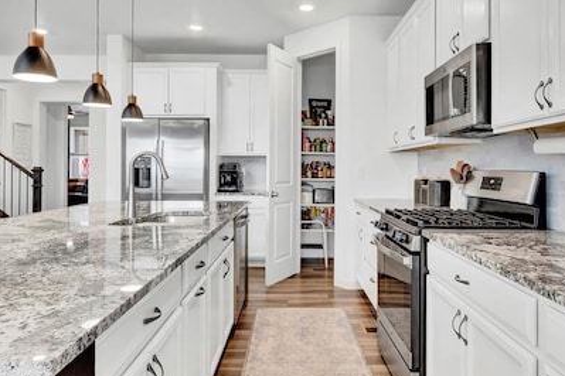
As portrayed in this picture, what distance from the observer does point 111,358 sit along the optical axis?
93 centimetres

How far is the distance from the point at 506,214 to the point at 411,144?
117 centimetres

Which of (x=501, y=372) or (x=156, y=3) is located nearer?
(x=501, y=372)

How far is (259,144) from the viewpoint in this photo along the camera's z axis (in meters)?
5.50

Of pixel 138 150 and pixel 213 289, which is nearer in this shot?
pixel 213 289

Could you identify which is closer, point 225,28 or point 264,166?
point 225,28

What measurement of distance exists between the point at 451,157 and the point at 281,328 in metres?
1.88

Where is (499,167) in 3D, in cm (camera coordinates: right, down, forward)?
(132, -13, 252)

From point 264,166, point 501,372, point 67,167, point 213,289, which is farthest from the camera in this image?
point 67,167

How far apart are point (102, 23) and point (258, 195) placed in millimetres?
2636

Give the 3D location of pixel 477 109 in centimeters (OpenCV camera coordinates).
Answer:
(96, -39, 201)

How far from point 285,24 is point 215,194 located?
2.21 m

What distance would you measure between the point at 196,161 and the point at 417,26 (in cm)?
305

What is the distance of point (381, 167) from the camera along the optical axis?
421 cm

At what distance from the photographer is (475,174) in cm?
270

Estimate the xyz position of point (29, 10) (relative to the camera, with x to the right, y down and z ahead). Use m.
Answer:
(-2.62, -1.84, 4.28)

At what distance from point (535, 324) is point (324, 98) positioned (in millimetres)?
4733

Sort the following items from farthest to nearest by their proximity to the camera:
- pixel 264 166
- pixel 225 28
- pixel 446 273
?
pixel 264 166
pixel 225 28
pixel 446 273

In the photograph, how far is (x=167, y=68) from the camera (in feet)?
17.1

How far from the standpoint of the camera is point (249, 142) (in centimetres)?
550

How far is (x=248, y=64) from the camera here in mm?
5819

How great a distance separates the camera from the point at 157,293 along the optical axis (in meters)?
1.23

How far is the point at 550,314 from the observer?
1.07 metres
